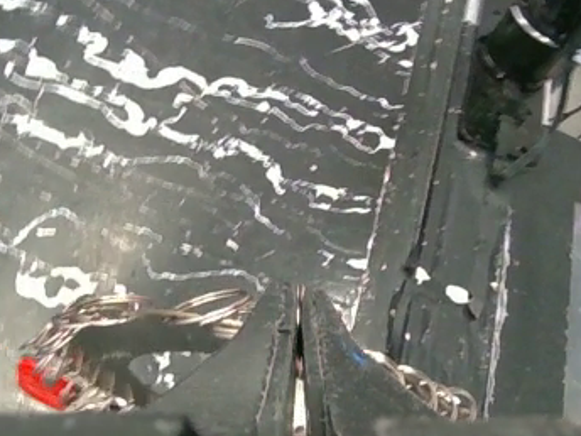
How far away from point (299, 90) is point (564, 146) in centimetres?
23.1

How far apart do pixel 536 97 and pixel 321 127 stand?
200 millimetres

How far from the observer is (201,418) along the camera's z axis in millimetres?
75

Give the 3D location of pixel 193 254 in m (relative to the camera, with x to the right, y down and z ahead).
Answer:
(-0.061, 0.023, 0.423)

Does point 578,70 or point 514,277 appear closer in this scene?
point 514,277

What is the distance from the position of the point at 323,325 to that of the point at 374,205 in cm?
36.3

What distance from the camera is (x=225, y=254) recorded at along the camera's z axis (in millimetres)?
428

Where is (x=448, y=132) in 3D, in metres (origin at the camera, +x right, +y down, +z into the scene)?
(0.126, -0.068, 0.524)

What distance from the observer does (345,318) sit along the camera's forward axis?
16.89 inches

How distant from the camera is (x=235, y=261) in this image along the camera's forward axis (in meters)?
0.43

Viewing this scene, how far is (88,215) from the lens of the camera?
1.369 ft

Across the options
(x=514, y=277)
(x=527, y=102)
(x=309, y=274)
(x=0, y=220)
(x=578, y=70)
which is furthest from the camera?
(x=578, y=70)

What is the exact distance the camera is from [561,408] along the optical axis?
438 mm

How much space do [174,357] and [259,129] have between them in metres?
0.18

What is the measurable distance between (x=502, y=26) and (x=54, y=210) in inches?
14.70

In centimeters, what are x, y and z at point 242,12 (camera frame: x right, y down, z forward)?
(-3.8, -16.2, 52.4)

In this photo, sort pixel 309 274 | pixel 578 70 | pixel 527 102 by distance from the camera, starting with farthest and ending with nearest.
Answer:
pixel 578 70 → pixel 527 102 → pixel 309 274

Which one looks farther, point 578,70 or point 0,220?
point 578,70

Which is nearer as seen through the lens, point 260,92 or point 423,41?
point 260,92

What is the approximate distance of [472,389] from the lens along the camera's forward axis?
43.1 centimetres

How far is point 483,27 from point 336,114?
18.1 centimetres

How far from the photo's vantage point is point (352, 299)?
437mm

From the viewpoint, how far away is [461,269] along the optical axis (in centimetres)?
47.3
